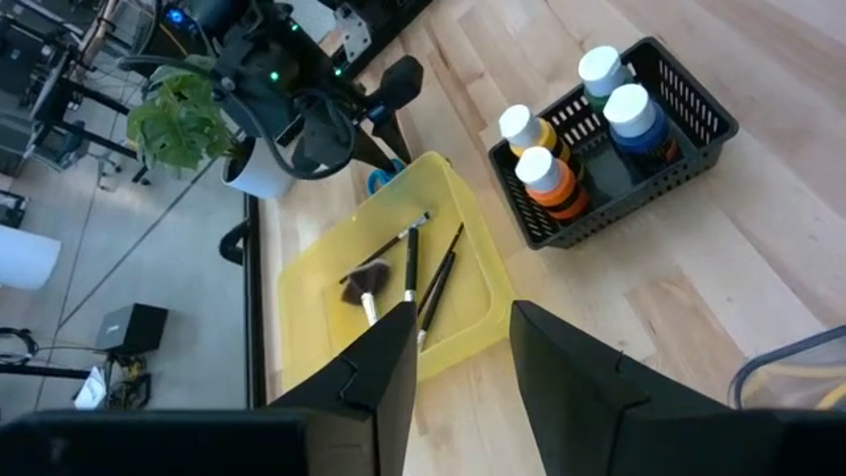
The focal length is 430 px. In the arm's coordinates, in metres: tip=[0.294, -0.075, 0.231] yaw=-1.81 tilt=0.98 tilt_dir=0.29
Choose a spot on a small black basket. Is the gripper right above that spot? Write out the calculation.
Small black basket: at (610, 183)
Where the gripper would land: (666, 398)
Gap right in the image: about -0.003 m
Gap up in the image: about 0.171 m
Image right, in the arm's axes = (cos(yaw), sin(yaw)) = (cos(-1.81), sin(-1.81)) = (-0.237, -0.972)
Image up, in the arm's axes = (-sin(yaw), cos(yaw)) = (0.972, -0.237)
Move = gap right * image right + gap up * image up = -0.003 * (-0.237, -0.972) + 0.171 * (0.972, -0.237) = (0.167, -0.038) m
Target = tip + move = (0.294, -0.075) + (0.167, -0.038) = (0.461, -0.113) m
Length of the move = sqrt(0.167^2 + (-0.038)^2) = 0.171 m
Lined up (within 0.02 m)? 0.171 >= 0.02, so no
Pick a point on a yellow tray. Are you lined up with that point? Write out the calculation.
Yellow tray: at (324, 323)
Where the gripper would land: (666, 398)
Gap right in the image: about -0.358 m
Gap up in the image: about 0.112 m
Image right, in the arm's axes = (cos(yaw), sin(yaw)) = (cos(-1.81), sin(-1.81)) = (-0.237, -0.972)
Image up, in the arm's axes = (-sin(yaw), cos(yaw)) = (0.972, -0.237)
Move = gap right * image right + gap up * image up = -0.358 * (-0.237, -0.972) + 0.112 * (0.972, -0.237) = (0.194, 0.321) m
Target = tip + move = (0.294, -0.075) + (0.194, 0.321) = (0.488, 0.246) m
Length of the move = sqrt(0.194^2 + 0.321^2) = 0.375 m
Lined up (within 0.02 m)? 0.375 >= 0.02, so no
